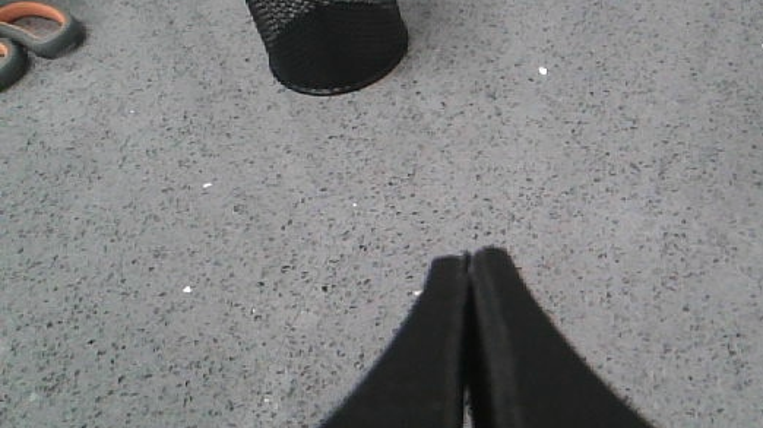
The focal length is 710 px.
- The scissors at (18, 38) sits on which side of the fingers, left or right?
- Easy: left.
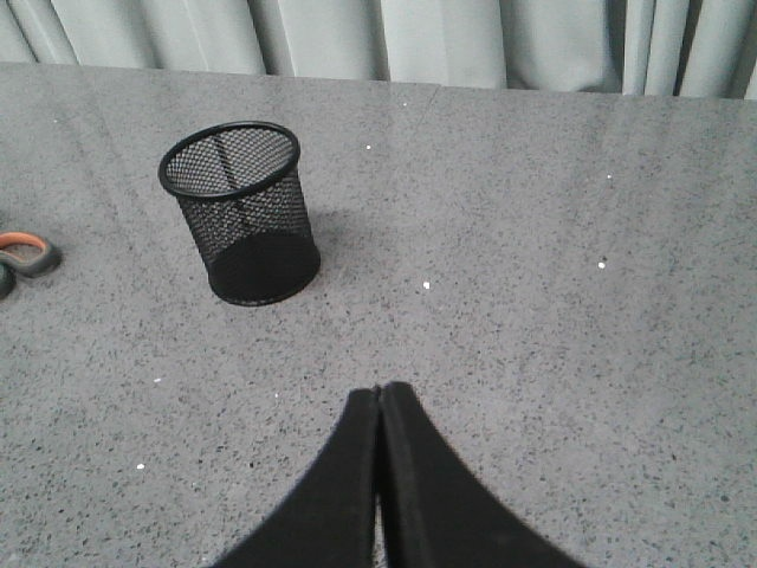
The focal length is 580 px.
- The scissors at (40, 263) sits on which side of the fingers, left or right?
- Easy: left.
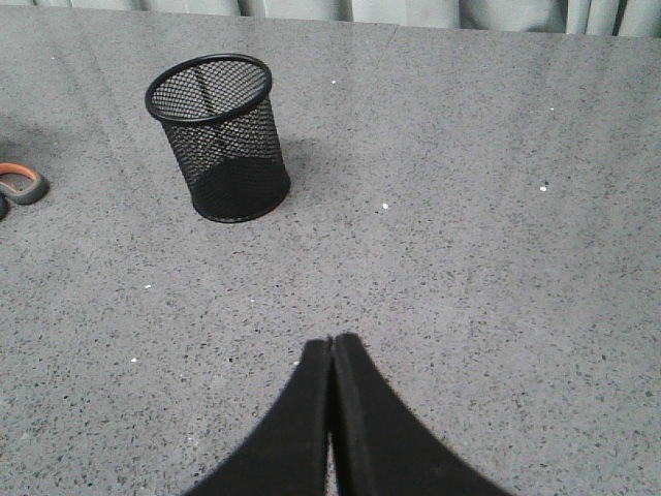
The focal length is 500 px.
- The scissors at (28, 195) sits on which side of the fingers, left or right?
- Easy: left.
